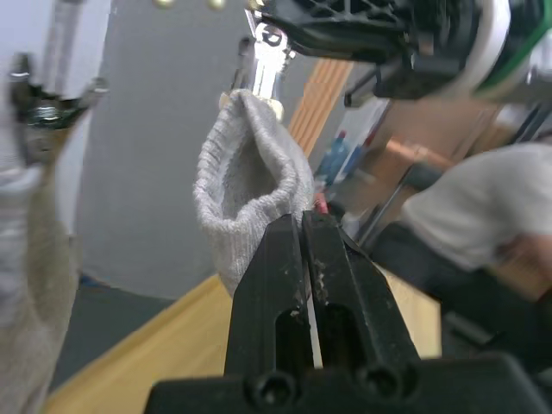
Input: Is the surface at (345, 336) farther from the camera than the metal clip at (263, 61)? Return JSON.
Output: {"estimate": false}
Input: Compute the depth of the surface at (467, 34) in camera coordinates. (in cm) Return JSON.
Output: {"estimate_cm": 15.8}
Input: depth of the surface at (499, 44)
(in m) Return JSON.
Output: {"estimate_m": 0.159}
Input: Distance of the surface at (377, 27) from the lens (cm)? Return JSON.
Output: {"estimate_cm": 15.4}
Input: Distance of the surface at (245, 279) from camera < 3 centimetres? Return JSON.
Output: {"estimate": false}
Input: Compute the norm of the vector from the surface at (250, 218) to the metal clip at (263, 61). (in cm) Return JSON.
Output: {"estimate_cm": 8.9}
